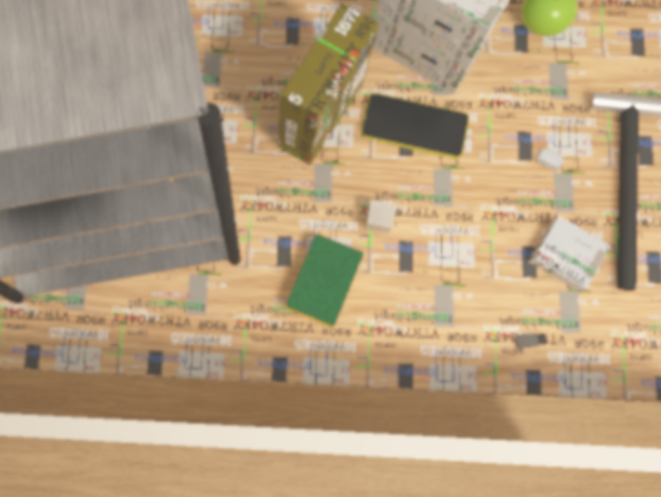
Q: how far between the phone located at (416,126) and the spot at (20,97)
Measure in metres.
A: 0.713 metres
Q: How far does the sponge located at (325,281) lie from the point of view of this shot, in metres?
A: 1.152 metres
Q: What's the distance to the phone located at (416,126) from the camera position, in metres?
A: 1.234 metres
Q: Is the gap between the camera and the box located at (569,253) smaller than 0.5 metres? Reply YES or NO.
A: NO
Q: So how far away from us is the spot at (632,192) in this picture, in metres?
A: 1.218 metres
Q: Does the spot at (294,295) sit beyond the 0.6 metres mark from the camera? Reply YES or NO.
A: YES
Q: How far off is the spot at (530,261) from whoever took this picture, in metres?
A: 1.201 metres
